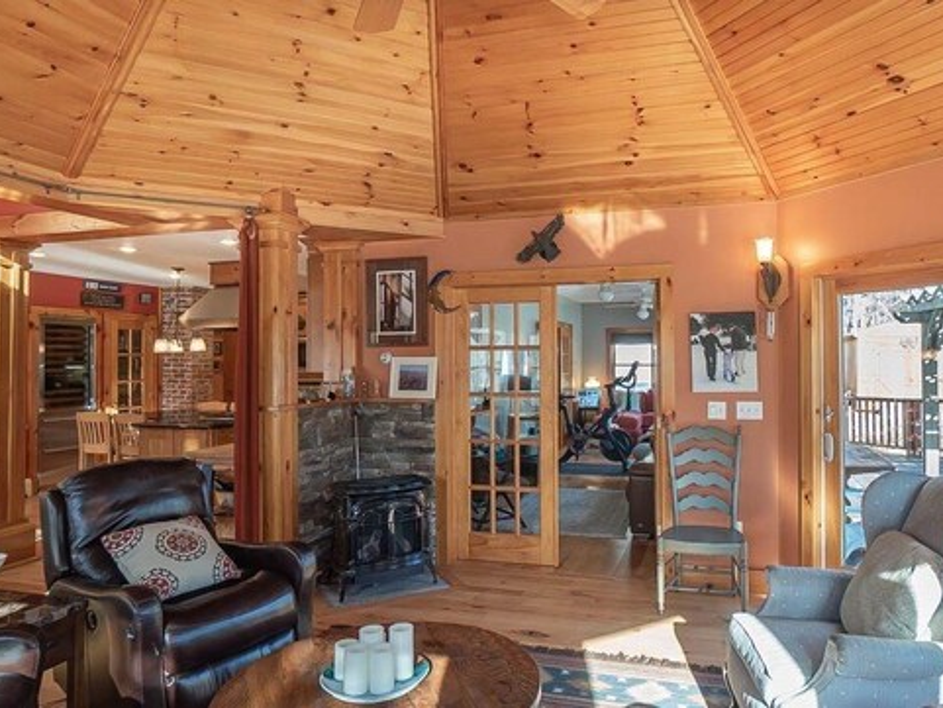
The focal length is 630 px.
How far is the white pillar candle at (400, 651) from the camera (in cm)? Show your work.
Opposite edges: (400, 622), (403, 681)
True span ≈ 17.6 cm
Span in the image = √((403 - 400)² + (681 - 622)²) = 59 px
Distance from the camera = focal length × true span / span in the image = 630 × 17.6 / 59 = 187.9 cm
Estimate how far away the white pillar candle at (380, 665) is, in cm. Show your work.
Opposite edges: (380, 642), (382, 695)
True span ≈ 14.9 cm
Span in the image = √((382 - 380)² + (695 - 642)²) = 53 px
Distance from the camera = focal length × true span / span in the image = 630 × 14.9 / 53 = 177.1 cm
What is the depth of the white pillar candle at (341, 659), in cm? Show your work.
Opposite edges: (351, 637), (335, 680)
True span ≈ 13.1 cm
Span in the image = √((351 - 335)² + (680 - 637)²) = 46 px
Distance from the camera = focal length × true span / span in the image = 630 × 13.1 / 46 = 179.4 cm
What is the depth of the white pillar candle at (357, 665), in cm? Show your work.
Opposite edges: (355, 641), (355, 696)
True span ≈ 15.4 cm
Span in the image = 696 - 641 = 55 px
Distance from the camera = focal length × true span / span in the image = 630 × 15.4 / 55 = 176.4 cm
